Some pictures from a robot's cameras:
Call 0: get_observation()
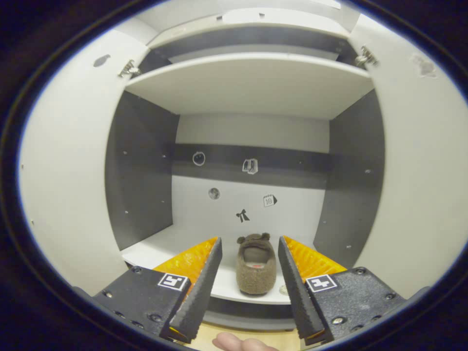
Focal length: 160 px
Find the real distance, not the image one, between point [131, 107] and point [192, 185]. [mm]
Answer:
332
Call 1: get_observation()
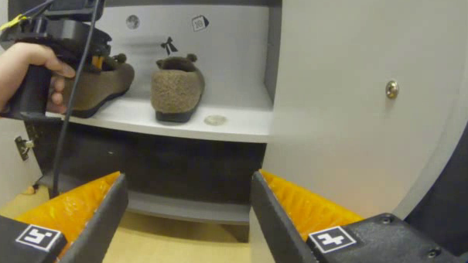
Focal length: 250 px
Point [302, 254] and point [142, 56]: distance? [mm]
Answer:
604
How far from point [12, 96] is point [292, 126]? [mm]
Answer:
289
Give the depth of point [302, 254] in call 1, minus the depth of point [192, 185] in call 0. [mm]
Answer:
-419
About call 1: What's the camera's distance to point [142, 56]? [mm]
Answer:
561
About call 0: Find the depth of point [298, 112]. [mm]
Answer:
370
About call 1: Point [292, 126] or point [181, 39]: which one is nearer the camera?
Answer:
point [292, 126]
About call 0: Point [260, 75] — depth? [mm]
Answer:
227
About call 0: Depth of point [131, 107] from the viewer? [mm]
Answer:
291
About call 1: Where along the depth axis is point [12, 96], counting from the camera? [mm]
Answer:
172
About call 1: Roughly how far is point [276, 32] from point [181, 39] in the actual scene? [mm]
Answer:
241
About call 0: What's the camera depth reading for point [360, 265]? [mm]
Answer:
124
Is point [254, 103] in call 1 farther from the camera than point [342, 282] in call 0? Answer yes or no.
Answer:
yes
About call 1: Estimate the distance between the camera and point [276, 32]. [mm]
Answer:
423
